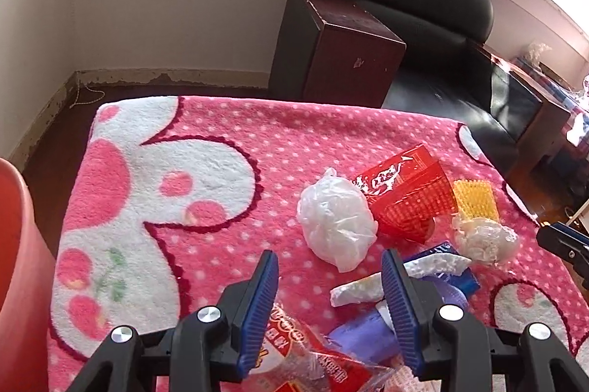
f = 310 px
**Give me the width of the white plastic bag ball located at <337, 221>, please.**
6.7 cm.

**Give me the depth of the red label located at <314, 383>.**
13.0 cm.

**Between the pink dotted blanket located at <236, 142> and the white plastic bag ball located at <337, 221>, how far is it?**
15.6 cm.

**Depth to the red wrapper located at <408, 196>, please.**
24.2 cm.

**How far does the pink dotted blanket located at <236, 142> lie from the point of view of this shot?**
30.0 cm.

